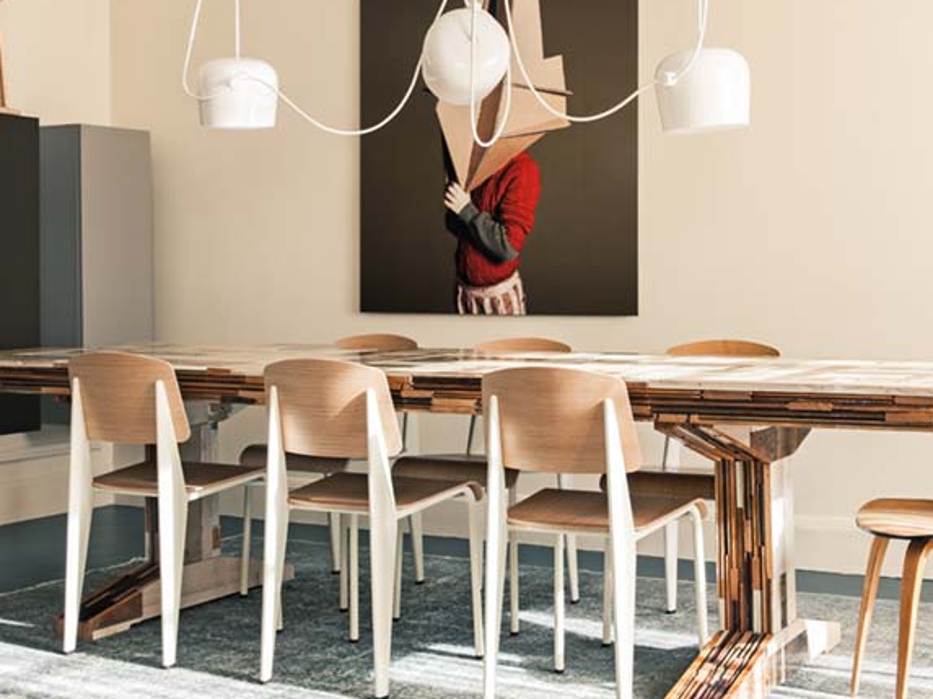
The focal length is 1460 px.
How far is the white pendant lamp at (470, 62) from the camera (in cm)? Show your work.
Edges: (464, 7), (464, 106)
Real span ≈ 27.6 cm
Span in pixels = 106 − 7 = 99 px
Distance = focal length × real span / span in pixels = 1460 × 27.6 / 99 = 407.0 cm
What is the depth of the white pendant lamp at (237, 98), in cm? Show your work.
Edges: (196, 93), (279, 93)
Real span ≈ 24.8 cm
Span in pixels = 279 − 196 = 83 px
Distance = focal length × real span / span in pixels = 1460 × 24.8 / 83 = 436.2 cm
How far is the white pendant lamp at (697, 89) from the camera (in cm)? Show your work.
Edges: (655, 89), (751, 89)
Real span ≈ 25.3 cm
Span in pixels = 751 − 655 = 96 px
Distance = focal length × real span / span in pixels = 1460 × 25.3 / 96 = 384.8 cm
